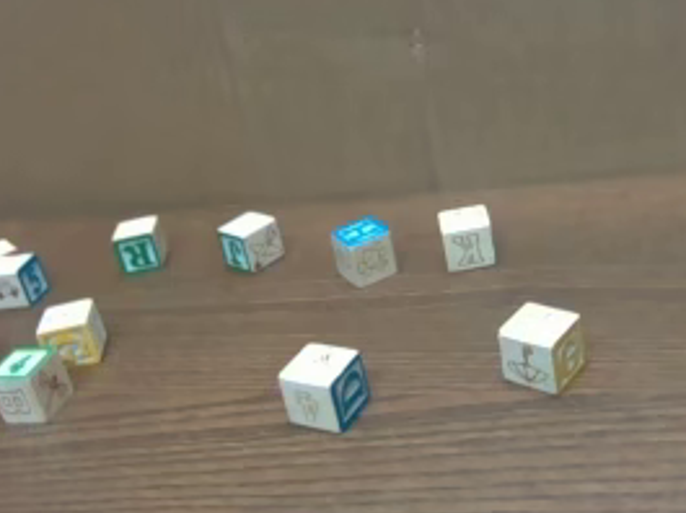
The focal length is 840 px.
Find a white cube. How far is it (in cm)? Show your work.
Pixel: (544, 345)
Endpoints: (500, 348), (583, 348)
Apparent span = 583 - 500 = 83 px
Physical span ≈ 4.0 cm
Depth = focal length × physical span / apparent span = 840 × 4.0 / 83 = 40.5 cm
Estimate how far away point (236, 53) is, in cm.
65.2
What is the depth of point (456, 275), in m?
0.53
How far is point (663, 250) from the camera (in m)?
0.51
